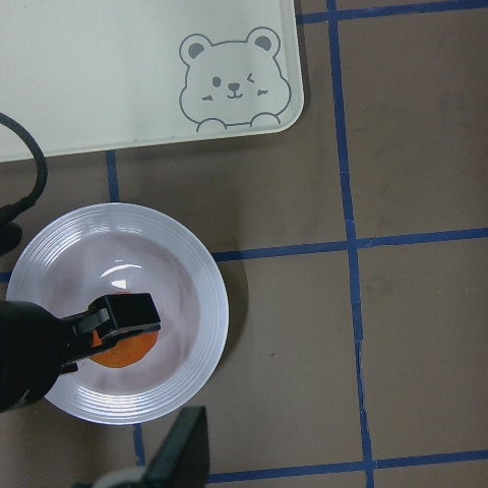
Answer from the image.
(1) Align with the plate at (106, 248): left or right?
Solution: Left.
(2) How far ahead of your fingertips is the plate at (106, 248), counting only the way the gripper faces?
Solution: 32.3 centimeters.
